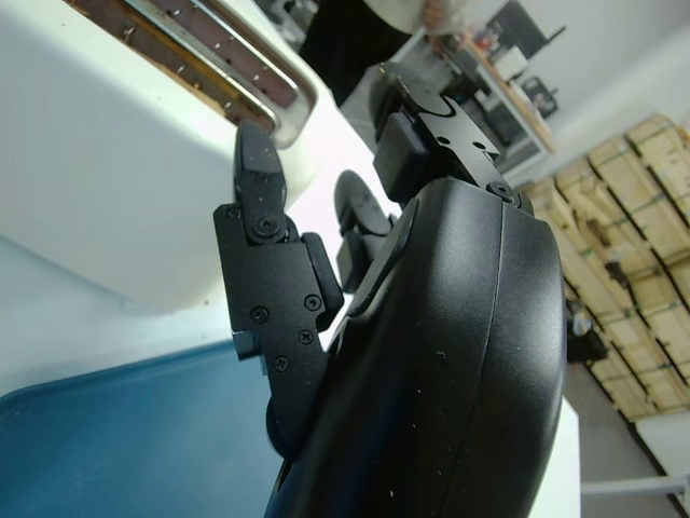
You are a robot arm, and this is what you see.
Q1. Okay, the point at (561, 123) versus the point at (165, 462): which one's closer to the camera?
A1. the point at (165, 462)

Q2. Okay, the point at (674, 221) versus the point at (136, 30): which one's closer to the camera?
A2. the point at (136, 30)

Q3. Okay, the point at (579, 62) versus the point at (235, 118): which one's closer to the camera?
A3. the point at (235, 118)

Q4. Depth of the point at (612, 266) from the viewer, in meters?
A4. ~2.71 m

Q5. Not the pixel distance, the real one: how far is the point at (235, 118) from the point at (612, 266), in meters?
A5. ~3.49 m

Q6. Based on this photo, what's the distance between the point at (165, 462) and the point at (579, 62), in meters?
A6. ~4.18 m

Q7. How far is the point at (136, 30) to the point at (561, 123), in meters?
A7. ~3.98 m

